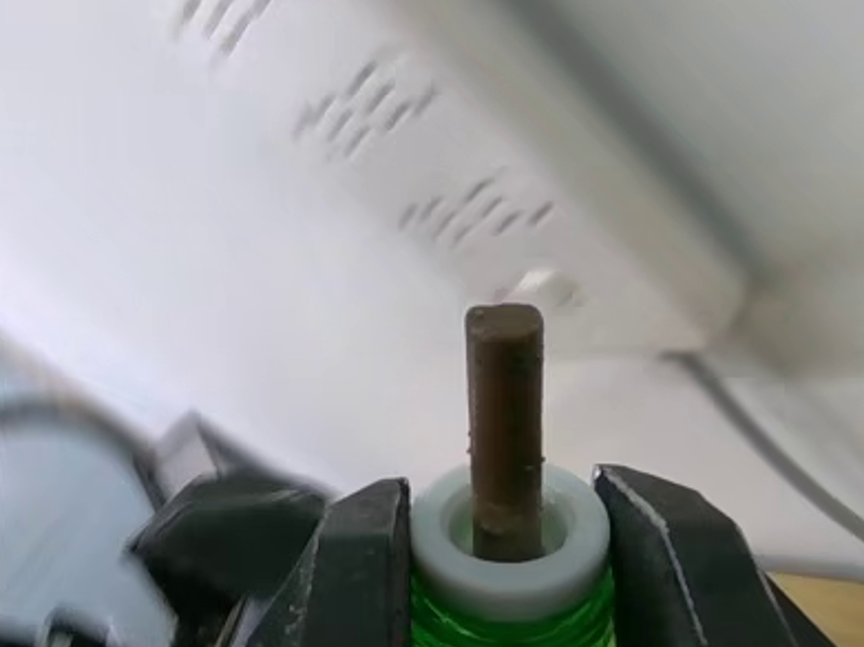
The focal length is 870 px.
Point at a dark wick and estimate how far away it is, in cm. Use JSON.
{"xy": [500, 402], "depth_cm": 8.2}
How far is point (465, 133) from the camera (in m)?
0.198
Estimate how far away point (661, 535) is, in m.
0.079
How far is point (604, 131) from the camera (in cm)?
19.5
